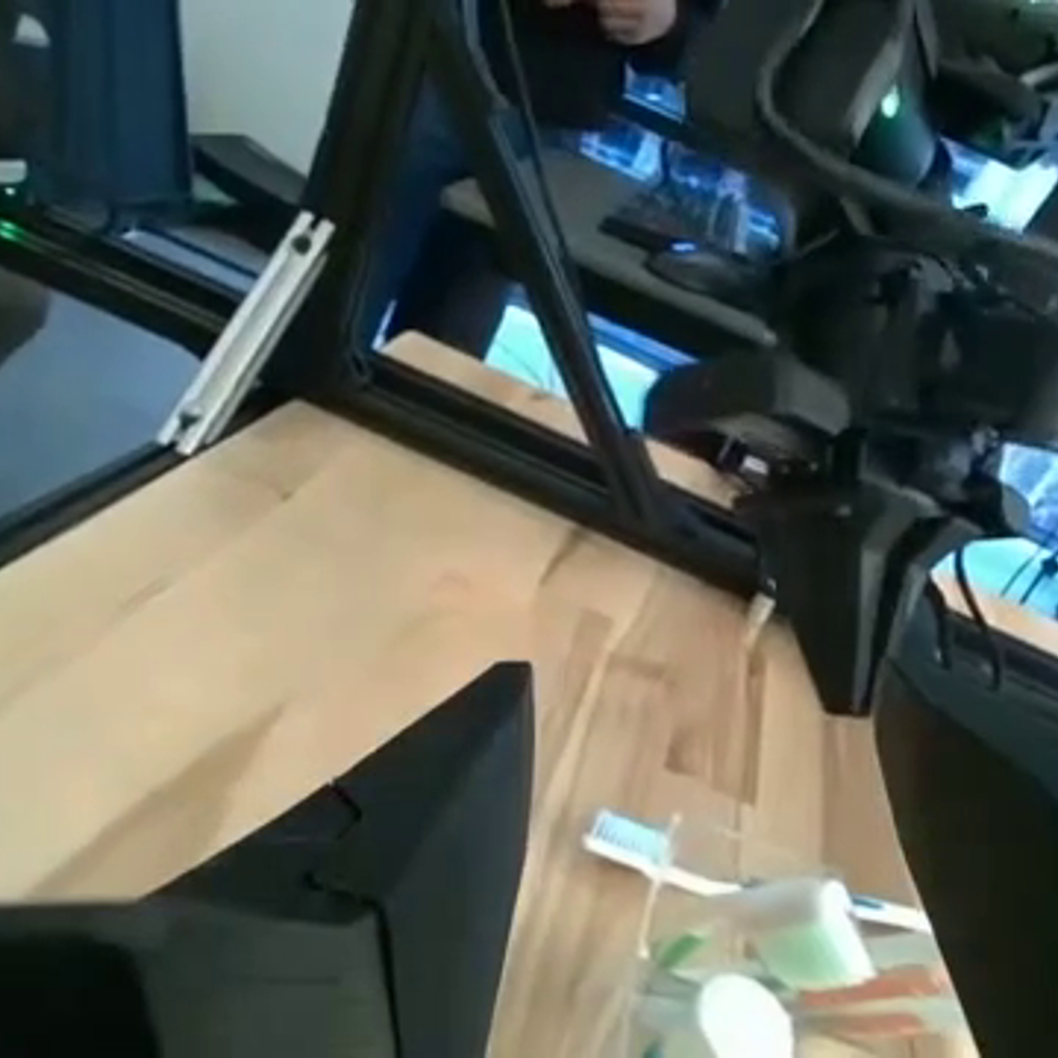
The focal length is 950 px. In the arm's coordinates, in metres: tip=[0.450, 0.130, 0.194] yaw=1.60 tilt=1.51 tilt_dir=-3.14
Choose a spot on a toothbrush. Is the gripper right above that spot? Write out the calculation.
Toothbrush: pixel (621, 839)
Where the gripper would land: below the image
Offset right in the image ≈ 0.055 m
Offset up in the image ≈ 0.192 m
Image right, in the arm's axes = (cos(yaw), sin(yaw)) = (cos(1.60), sin(1.60)) = (-0.029, 1.000)
Image up, in the arm's axes = (-sin(yaw), cos(yaw)) = (-1.000, -0.029)
Move = offset right · image right + offset up · image up = 0.055 · (-0.029, 1.000) + 0.192 · (-1.000, -0.029) = (-0.194, 0.049) m
Goal = tip + move = (0.450, 0.130) + (-0.194, 0.049) = (0.256, 0.179) m
Distance to move = √((-0.194)² + 0.049²) = 0.200 m
Lined up (within 0.02 m)? 0.200 ≥ 0.02, so no
